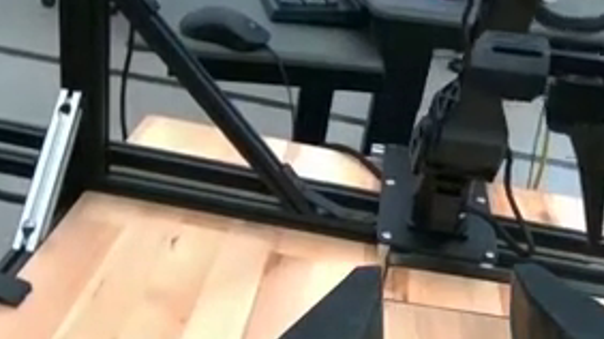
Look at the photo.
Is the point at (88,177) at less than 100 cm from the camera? Yes
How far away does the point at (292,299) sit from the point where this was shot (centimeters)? Approximately 62.9 cm.
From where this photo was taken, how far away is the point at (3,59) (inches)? Approximately 119.8 in.
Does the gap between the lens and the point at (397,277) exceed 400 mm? Yes
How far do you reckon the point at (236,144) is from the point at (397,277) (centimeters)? They're about 20.2 cm apart.
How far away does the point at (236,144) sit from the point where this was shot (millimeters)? Roughly 685 mm from the viewpoint.
